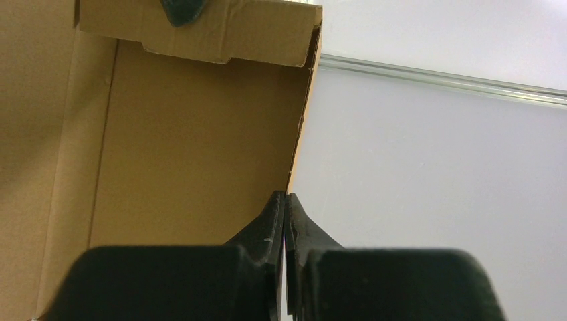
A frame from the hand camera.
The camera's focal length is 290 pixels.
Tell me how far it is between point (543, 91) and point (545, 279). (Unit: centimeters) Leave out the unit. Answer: 46
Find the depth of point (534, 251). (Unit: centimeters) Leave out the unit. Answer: 60
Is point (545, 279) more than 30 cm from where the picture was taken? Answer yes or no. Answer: yes
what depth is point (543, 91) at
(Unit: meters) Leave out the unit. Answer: 0.73
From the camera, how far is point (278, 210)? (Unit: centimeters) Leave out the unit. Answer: 11
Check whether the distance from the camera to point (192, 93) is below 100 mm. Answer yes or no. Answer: no
